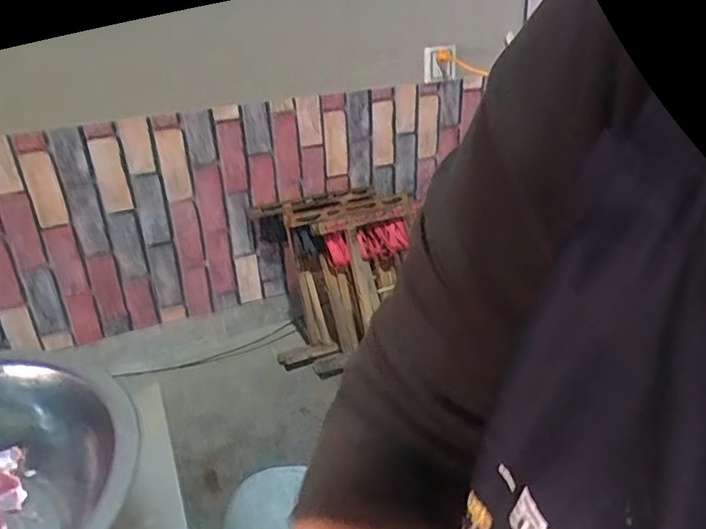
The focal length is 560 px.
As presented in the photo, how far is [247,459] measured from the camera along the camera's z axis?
3.459 feet

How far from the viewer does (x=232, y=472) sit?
3.369ft

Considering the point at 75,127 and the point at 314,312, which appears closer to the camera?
the point at 75,127

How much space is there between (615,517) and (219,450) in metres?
1.000

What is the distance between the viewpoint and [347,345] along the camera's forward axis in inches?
48.02

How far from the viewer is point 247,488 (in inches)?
18.47

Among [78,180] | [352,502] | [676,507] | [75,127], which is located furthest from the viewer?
[78,180]

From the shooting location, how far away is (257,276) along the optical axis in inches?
51.34

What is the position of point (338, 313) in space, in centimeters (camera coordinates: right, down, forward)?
(-3.2, 10.6, 122.3)

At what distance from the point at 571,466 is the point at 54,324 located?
4.058 ft

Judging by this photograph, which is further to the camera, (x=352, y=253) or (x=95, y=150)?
(x=352, y=253)

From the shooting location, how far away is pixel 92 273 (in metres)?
1.168

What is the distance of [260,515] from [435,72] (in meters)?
1.030

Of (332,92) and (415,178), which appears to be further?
(415,178)

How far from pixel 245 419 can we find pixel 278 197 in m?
0.463

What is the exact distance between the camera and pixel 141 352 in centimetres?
128.6

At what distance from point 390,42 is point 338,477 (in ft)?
3.501

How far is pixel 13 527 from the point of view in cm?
46.1

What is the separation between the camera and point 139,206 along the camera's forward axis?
44.83 inches

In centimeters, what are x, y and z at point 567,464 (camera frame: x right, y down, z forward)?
(6.9, 6.4, 18.2)

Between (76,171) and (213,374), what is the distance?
1.682 feet

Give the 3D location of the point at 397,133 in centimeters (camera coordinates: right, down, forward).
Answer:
(10.1, -29.6, 127.6)

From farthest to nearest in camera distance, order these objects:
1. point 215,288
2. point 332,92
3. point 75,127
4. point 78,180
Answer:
point 215,288
point 332,92
point 78,180
point 75,127
